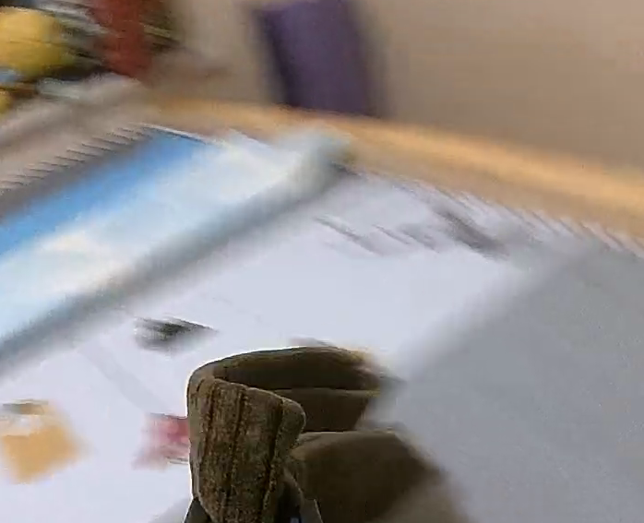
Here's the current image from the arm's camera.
The distance from the camera to the spot at pixel (620, 293) comes out to 0.56 meters.
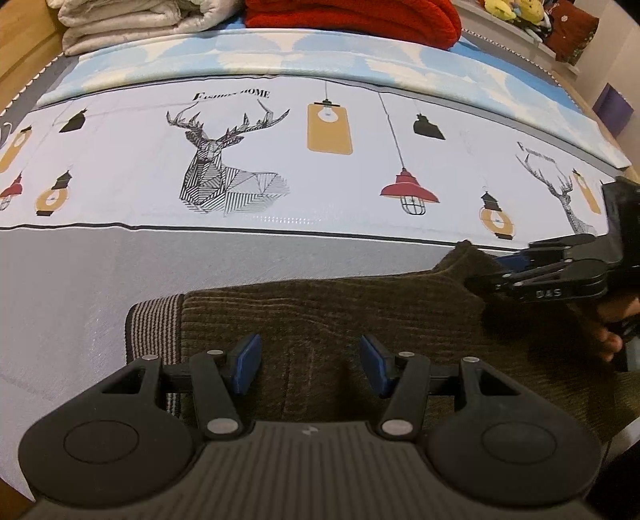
The distance from the camera to the red knit at (352, 20) comes out to 0.55 meters.
